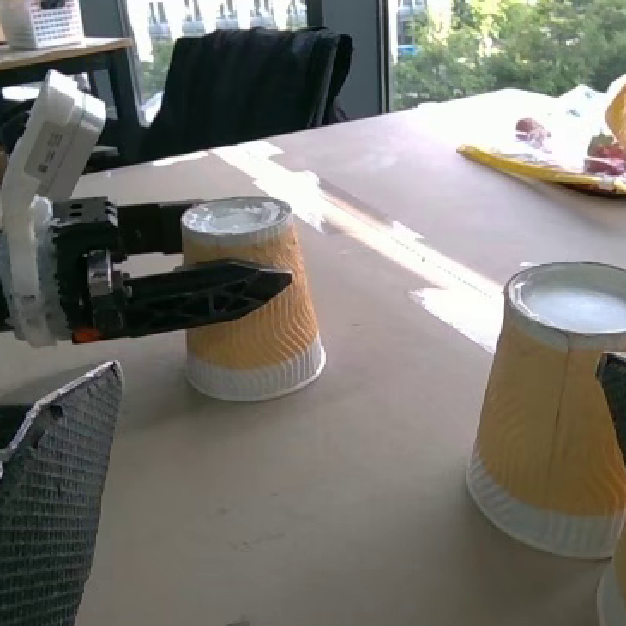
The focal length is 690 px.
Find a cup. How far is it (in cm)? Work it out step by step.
Location: (547, 477)
Edges: (538, 548), (596, 264)
Apparent span = √((596 - 538)² + (548 - 264)²) = 290 px
True span ≈ 10.2 cm
Depth = focal length · true span / apparent span = 690 · 10.2 / 290 = 24.3 cm
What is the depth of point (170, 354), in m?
0.383
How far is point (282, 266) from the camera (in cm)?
31.9
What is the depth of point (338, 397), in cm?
33.5
